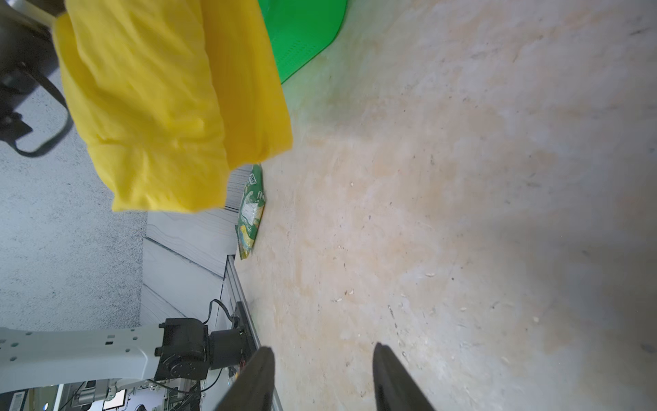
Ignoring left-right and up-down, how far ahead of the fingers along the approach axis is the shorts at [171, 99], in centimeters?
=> about 7.0 centimeters
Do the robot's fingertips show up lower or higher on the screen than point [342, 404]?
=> higher
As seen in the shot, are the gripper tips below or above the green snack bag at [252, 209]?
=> below
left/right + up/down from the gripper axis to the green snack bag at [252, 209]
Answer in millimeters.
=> left: 156 millimeters / down: 117 millimeters
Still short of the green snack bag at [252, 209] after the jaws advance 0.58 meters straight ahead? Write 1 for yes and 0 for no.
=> 0
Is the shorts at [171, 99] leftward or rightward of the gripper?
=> left
